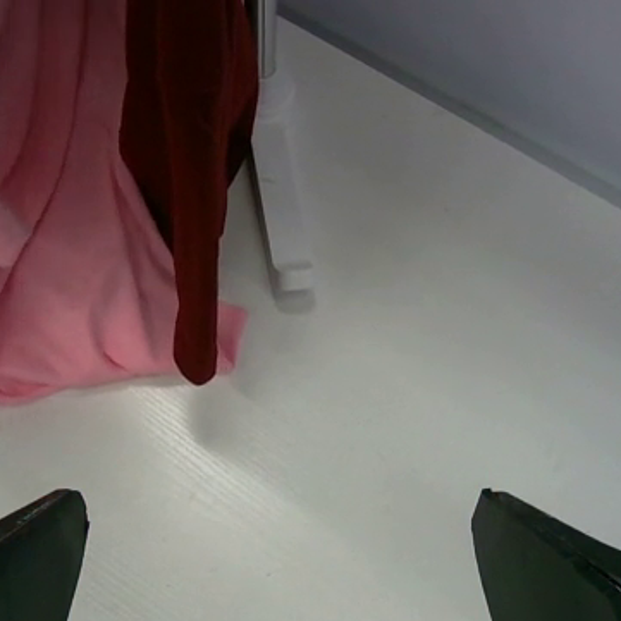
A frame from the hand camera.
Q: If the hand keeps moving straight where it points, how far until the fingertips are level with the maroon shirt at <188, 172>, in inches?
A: 7.2 inches
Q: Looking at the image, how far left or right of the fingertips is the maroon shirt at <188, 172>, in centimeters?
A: 3.9 centimeters to the left
